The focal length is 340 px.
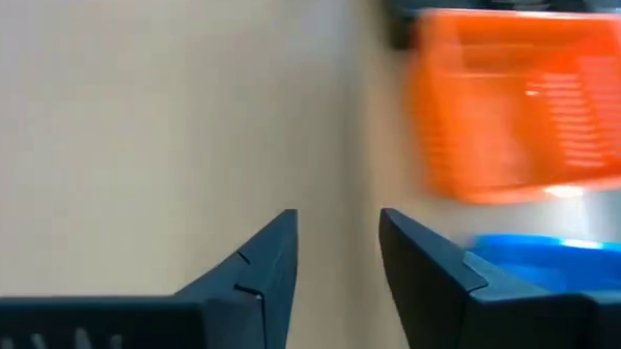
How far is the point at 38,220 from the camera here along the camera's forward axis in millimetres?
222

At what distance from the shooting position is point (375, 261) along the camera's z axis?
0.891 ft

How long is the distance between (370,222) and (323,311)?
0.079m

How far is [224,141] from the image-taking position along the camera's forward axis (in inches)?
10.38

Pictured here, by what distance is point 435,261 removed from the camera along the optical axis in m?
0.072

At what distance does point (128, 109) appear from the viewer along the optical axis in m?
0.251

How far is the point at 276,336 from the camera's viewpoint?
70 mm

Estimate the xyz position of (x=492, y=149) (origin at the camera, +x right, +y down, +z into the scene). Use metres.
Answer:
(0.163, -0.022, 0.298)

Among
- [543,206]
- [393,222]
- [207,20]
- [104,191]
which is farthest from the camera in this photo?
[543,206]

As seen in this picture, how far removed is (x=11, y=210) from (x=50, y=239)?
30 mm

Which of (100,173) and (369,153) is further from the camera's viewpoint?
(369,153)

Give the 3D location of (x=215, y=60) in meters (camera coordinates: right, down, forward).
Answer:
(-0.078, -0.093, 0.276)

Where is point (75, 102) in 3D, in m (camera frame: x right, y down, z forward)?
(-0.169, -0.052, 0.243)

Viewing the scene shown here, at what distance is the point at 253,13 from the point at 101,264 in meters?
0.230

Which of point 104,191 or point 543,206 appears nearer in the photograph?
point 104,191

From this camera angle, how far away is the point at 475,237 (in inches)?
11.75

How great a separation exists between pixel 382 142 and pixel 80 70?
24.2 cm

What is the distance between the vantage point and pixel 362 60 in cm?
31.0

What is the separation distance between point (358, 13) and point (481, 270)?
0.307m

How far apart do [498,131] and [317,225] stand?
187mm

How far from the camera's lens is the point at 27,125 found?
0.233m

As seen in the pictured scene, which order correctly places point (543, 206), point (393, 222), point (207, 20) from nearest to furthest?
1. point (393, 222)
2. point (207, 20)
3. point (543, 206)

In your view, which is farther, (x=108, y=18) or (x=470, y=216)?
(x=470, y=216)
